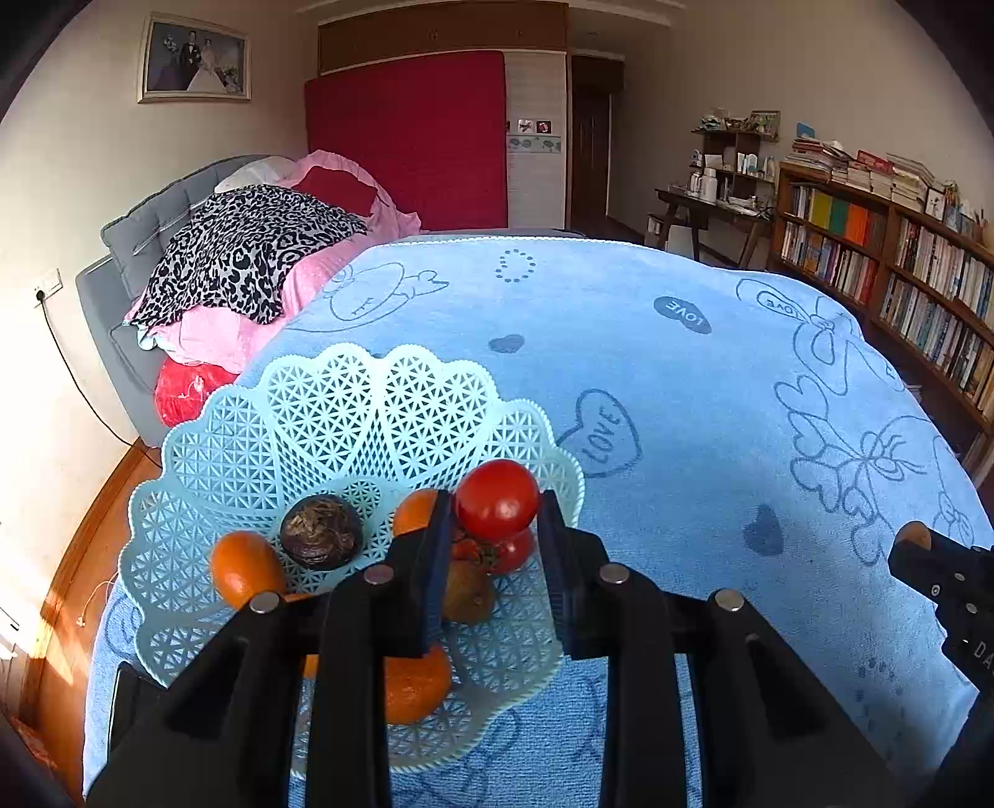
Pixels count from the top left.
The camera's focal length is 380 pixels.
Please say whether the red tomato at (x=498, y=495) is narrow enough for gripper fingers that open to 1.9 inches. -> Yep.
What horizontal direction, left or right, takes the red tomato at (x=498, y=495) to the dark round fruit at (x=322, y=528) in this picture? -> Left.
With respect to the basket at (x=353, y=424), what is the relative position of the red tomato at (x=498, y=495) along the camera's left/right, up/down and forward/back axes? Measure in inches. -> Right: 3.4 inches, then down: 0.6 inches, then back: 4.2 inches.
